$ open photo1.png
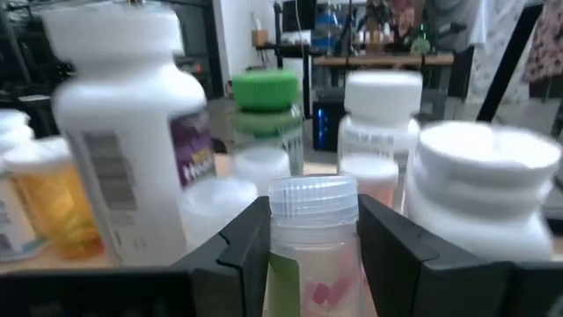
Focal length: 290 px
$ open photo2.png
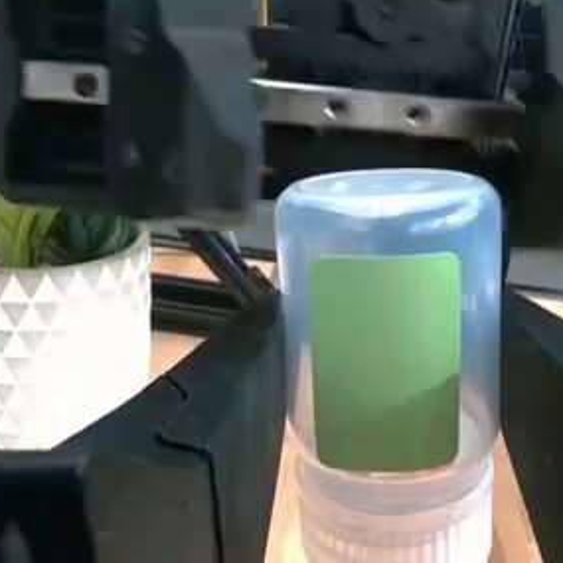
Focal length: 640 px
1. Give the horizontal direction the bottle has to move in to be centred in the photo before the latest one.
Right
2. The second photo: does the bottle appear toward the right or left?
Right
